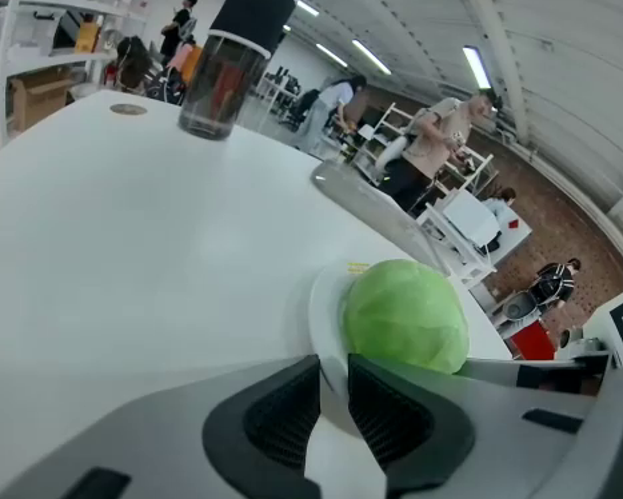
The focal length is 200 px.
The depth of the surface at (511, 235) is 2094 millimeters.
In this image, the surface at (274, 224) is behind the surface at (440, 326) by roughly 102 millimeters.
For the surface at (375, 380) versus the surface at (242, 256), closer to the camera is the surface at (375, 380).
